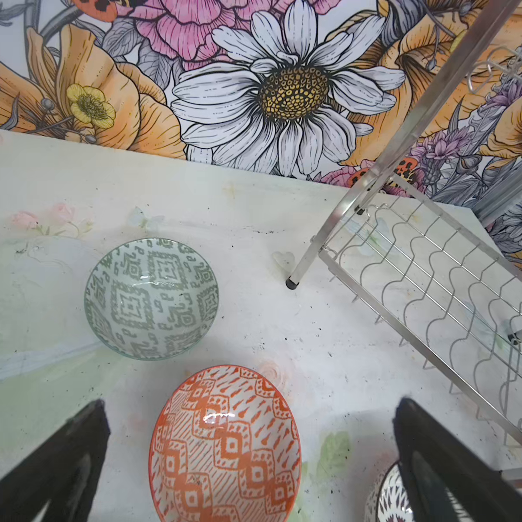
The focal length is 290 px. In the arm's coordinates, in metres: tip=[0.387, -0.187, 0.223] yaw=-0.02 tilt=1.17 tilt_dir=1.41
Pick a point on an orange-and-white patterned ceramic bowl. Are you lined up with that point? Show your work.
Orange-and-white patterned ceramic bowl: at (225, 445)
Where the gripper would land, going straight down: (177, 473)
Error right in the image ~ 0.041 m
Error up in the image ~ 0.020 m
Image right, in the arm's axes = (cos(yaw), sin(yaw)) = (cos(-0.02), sin(-0.02)) = (1.000, -0.020)
Image up, in the arm's axes = (-sin(yaw), cos(yaw)) = (0.020, 1.000)
Move = error right * image right + error up * image up = 0.041 * (1.000, -0.020) + 0.020 * (0.020, 1.000) = (0.041, 0.019) m
Goal = tip + move = (0.387, -0.187) + (0.041, 0.019) = (0.428, -0.168) m
Length of the move = sqrt(0.041**2 + 0.019**2) = 0.045 m
Lined up (within 0.02 m)? 0.045 >= 0.02, so no
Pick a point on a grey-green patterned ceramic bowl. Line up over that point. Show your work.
Grey-green patterned ceramic bowl: at (151, 298)
Where the gripper would land, going straight down: (177, 473)
Error right in the image ~ -0.048 m
Error up in the image ~ 0.144 m
Image right, in the arm's axes = (cos(yaw), sin(yaw)) = (cos(-0.02), sin(-0.02)) = (1.000, -0.020)
Image up, in the arm's axes = (-sin(yaw), cos(yaw)) = (0.020, 1.000)
Move = error right * image right + error up * image up = -0.048 * (1.000, -0.020) + 0.144 * (0.020, 1.000) = (-0.045, 0.145) m
Goal = tip + move = (0.387, -0.187) + (-0.045, 0.145) = (0.342, -0.042) m
Length of the move = sqrt((-0.045)**2 + 0.145**2) = 0.152 m
Lined up to begin with (within 0.02 m)? 0.152 >= 0.02, so no
